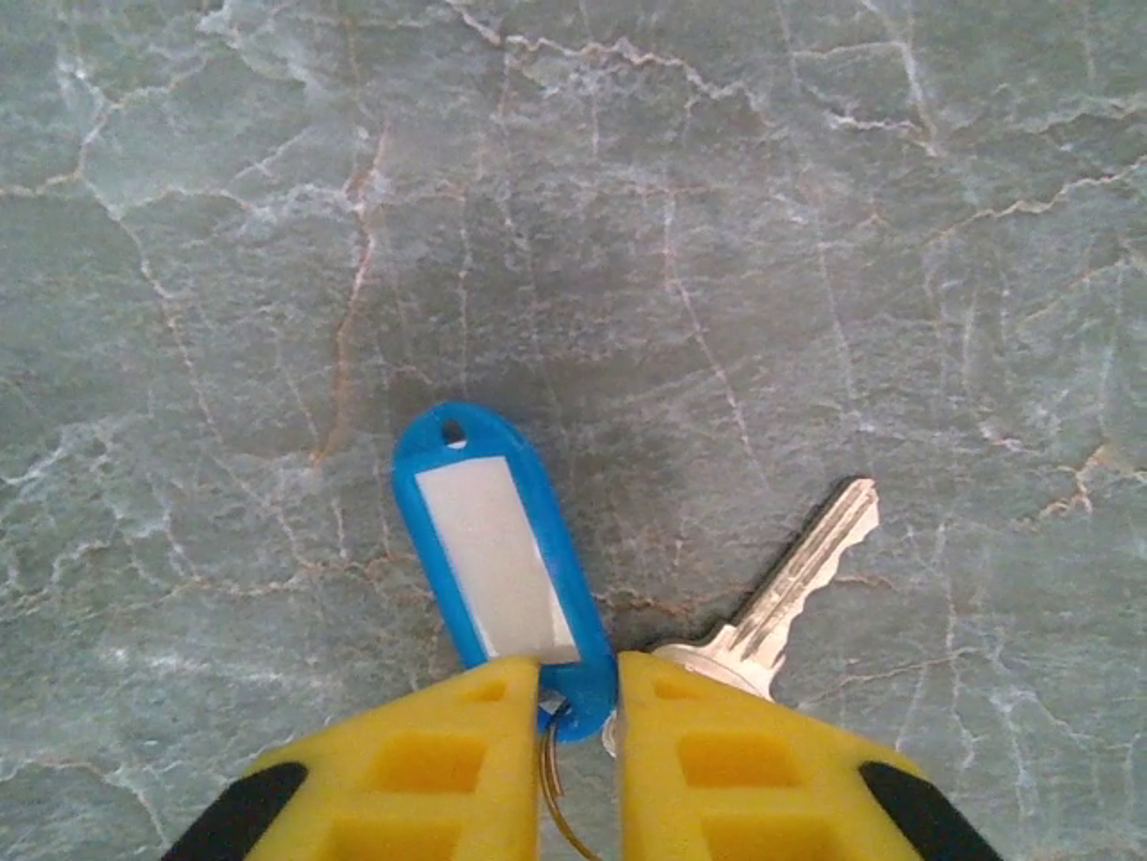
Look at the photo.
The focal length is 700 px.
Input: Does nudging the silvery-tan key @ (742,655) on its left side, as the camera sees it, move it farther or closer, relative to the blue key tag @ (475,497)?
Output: Farther
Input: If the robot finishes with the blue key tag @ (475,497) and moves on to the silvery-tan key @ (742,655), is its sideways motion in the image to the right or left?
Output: Right
